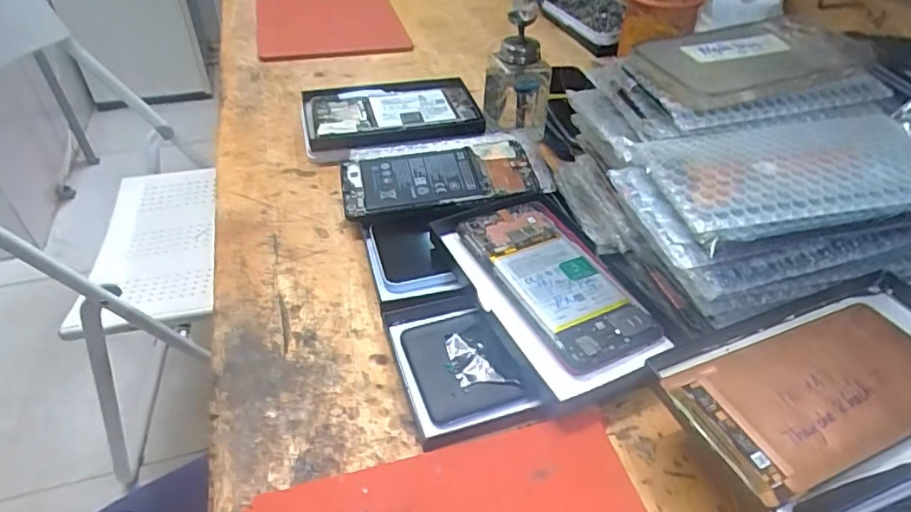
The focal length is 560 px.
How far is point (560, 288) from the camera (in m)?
0.389
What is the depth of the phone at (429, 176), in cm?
49.0
